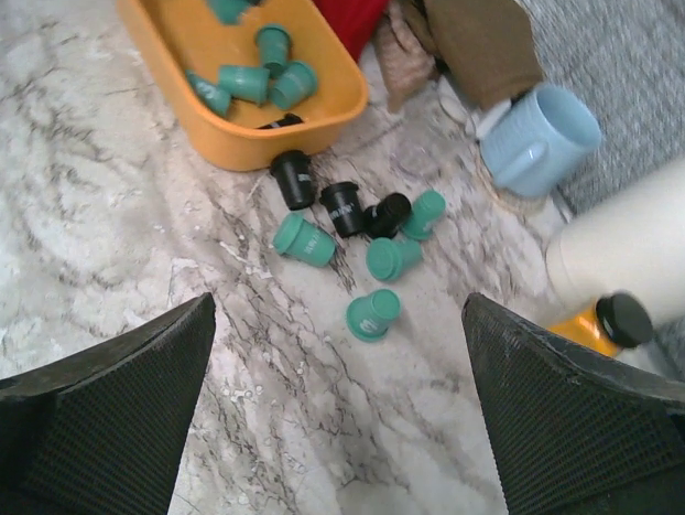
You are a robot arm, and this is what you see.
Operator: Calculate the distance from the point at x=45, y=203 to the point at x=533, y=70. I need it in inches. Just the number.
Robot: 18.7
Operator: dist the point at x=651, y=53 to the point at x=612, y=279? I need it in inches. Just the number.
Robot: 10.7
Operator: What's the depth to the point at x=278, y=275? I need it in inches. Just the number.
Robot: 13.4
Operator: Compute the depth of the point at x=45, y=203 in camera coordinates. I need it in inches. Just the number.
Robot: 11.6
